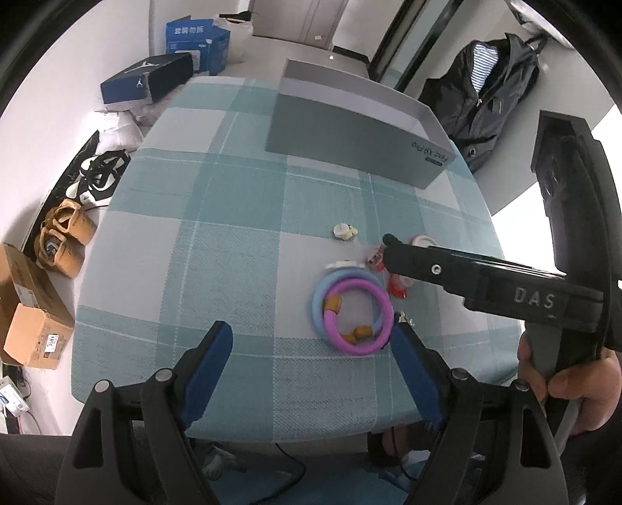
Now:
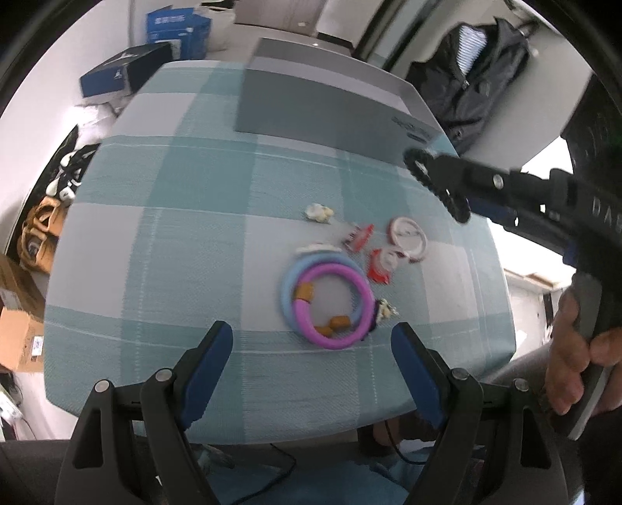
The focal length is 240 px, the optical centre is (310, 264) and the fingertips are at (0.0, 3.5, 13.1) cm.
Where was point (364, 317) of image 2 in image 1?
[385, 327]
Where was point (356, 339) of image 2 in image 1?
[377, 348]
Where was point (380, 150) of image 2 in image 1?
[400, 172]
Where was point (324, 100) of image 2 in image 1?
[350, 126]
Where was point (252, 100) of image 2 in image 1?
[284, 123]
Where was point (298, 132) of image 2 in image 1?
[325, 154]
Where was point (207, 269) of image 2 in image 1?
[243, 280]
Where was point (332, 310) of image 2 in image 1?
[357, 321]
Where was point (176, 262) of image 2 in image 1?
[213, 273]
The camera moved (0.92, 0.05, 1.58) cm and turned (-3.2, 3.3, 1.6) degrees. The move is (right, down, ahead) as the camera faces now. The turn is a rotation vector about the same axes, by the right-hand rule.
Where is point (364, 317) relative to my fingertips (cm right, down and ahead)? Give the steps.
Same point in image 1: (385, 327)
Lens distortion: small
With the camera's turn undone = (385, 327) rotated by (3.2, -3.3, -1.6) degrees = (371, 310)
Parallax in x = 371 - 364 = 7 px, too small to triangulate
Depth: about 13.7 cm
Right of the camera = (x - centre x) * depth / focal length = (364 - 310) * 13.7 / 240 = 3.1 cm
Down from the camera = (y - centre y) * depth / focal length = (317 - 264) * 13.7 / 240 = 3.0 cm
From the fingertips = (right, down, depth) - fingertips = (3.1, 3.0, 13.7) - (0.0, 3.5, 13.1) = (3.1, -0.5, 0.6) cm
If I closed now, would that point be between the fingertips? maybe
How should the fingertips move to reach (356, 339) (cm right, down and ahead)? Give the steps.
Same point in image 1: (377, 348)
Lens distortion: small
With the camera's turn undone = (377, 348) rotated by (3.2, -3.3, -1.6) degrees = (363, 331)
Parallax in y = 331 - 339 = -8 px, too small to triangulate
Depth: about 12.9 cm
Right of the camera: about 2.6 cm
Down from the camera: about 4.2 cm
From the fingertips = (right, down, depth) - fingertips = (2.6, 4.2, 12.9) - (0.0, 3.5, 13.1) = (2.6, 0.7, -0.2) cm
If I closed now, would that point be between the fingertips? maybe
